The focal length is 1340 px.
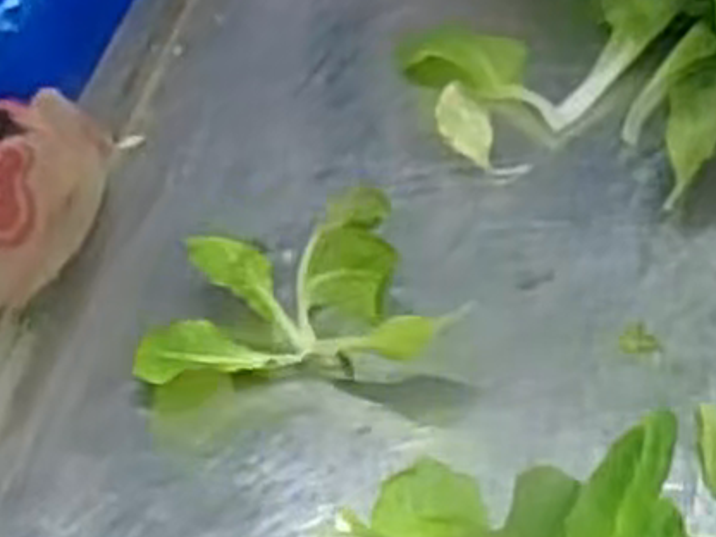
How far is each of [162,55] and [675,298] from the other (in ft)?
0.930

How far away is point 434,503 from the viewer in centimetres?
49.5

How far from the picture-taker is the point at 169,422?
21.59 inches

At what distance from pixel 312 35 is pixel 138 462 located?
26.1 centimetres

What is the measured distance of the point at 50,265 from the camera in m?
0.570

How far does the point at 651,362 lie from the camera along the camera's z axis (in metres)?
0.551

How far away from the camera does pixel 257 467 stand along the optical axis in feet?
1.752

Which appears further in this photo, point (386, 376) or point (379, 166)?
point (379, 166)

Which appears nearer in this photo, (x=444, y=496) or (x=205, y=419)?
(x=444, y=496)

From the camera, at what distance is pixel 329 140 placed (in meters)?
0.646

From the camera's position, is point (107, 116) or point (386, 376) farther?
point (107, 116)

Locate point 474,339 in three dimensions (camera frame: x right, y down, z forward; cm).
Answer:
(5.0, 3.0, 56.9)

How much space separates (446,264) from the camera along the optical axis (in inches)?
23.40

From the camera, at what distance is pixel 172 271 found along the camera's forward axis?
59.2cm

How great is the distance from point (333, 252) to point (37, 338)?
132 millimetres

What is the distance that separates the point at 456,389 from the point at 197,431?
0.108 m

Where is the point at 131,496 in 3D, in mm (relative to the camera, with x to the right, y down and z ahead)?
(-89, 89, 529)

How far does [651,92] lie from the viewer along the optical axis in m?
0.636

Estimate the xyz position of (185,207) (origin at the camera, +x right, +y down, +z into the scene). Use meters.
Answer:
(-0.079, -0.028, 0.617)

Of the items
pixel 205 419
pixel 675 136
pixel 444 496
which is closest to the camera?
pixel 444 496

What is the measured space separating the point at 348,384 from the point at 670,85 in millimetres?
219

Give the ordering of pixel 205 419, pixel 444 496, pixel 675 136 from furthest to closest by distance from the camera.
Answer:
pixel 675 136
pixel 205 419
pixel 444 496

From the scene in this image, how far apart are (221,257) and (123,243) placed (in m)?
0.075
